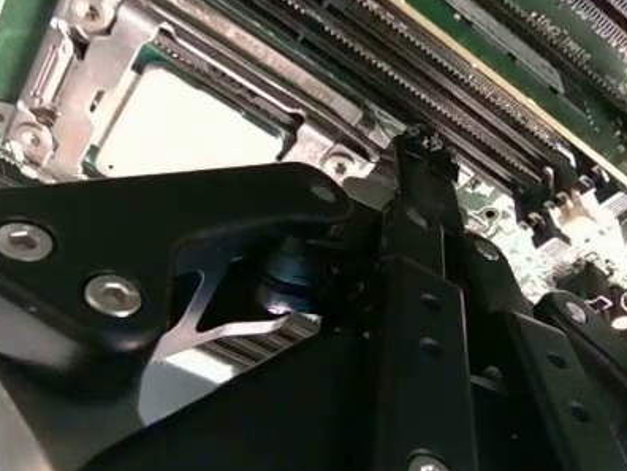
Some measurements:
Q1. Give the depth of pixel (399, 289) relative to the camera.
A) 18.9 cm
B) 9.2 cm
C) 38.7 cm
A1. B

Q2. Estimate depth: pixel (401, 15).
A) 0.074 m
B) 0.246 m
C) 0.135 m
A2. C

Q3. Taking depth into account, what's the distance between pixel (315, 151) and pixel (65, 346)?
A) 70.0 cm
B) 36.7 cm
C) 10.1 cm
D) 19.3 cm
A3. C

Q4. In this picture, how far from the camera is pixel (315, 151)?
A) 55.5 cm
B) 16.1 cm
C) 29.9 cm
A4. B

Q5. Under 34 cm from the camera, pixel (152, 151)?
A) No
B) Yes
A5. B

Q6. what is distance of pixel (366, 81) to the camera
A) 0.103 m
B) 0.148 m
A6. B

